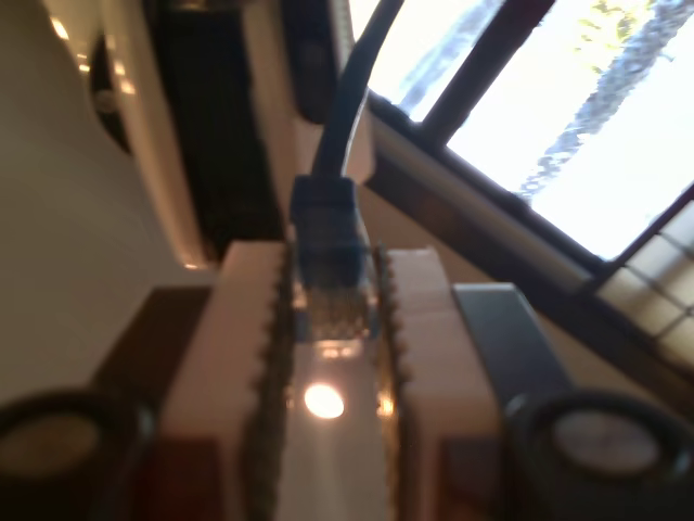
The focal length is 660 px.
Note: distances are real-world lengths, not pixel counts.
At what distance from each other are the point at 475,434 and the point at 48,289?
196.1 centimetres

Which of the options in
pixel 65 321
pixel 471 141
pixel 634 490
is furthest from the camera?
pixel 471 141

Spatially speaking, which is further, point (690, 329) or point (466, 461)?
point (690, 329)

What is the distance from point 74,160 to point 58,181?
7.6 cm

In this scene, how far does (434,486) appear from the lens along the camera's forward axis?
69mm

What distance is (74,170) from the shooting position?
1.89 metres

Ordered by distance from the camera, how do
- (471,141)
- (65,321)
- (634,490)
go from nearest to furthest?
(634,490) → (65,321) → (471,141)

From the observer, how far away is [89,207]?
1881 millimetres

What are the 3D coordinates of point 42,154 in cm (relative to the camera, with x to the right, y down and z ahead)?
(-85.7, -31.2, 189.2)

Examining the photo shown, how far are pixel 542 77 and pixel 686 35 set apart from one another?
55.6 centimetres

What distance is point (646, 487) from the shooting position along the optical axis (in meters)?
0.07

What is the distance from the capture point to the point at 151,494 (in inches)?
2.91

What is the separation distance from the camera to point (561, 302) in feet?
8.32

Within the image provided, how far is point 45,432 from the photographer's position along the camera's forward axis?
0.07 meters

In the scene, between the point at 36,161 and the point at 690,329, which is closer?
the point at 36,161

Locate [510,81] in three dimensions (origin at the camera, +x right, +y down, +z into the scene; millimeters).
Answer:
(626, -690, 2509)

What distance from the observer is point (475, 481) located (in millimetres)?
72

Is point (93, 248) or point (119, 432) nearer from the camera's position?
point (119, 432)

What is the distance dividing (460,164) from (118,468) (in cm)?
252.8

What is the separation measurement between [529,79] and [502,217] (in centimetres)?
53.5

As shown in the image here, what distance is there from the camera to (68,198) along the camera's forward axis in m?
1.88

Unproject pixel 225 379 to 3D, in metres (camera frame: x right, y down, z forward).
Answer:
(-0.015, 0.014, 0.083)
